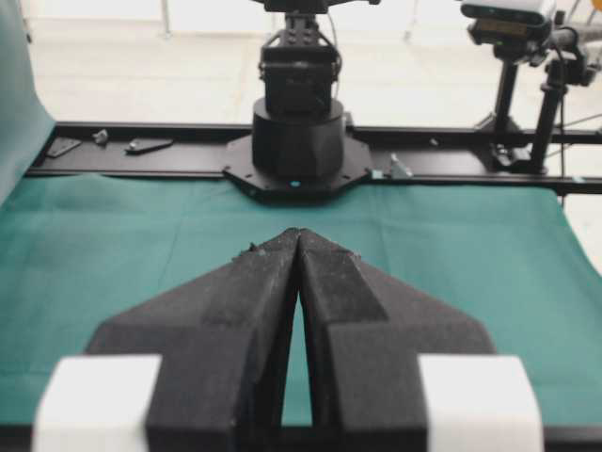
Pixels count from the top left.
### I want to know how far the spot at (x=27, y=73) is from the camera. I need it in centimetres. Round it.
72 cm

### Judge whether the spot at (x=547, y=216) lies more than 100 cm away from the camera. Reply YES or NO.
NO

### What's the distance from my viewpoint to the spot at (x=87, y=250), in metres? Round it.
0.58 m

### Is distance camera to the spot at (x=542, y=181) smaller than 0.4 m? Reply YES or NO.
NO

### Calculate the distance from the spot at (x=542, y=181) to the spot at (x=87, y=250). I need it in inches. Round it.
21 in

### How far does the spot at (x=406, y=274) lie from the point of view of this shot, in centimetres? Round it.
57 cm

